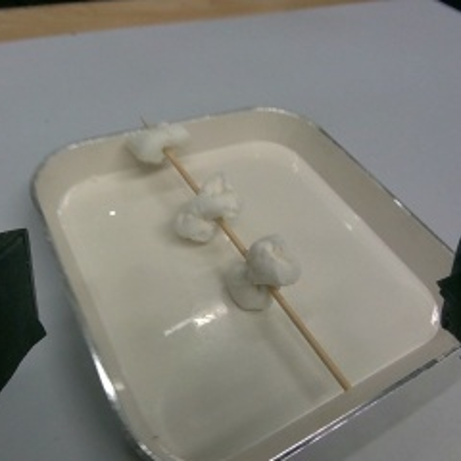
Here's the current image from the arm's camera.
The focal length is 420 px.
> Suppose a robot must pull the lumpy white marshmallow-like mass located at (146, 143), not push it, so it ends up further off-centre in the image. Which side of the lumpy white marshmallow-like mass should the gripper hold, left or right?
left
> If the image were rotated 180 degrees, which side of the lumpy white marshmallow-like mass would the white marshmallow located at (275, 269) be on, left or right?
left
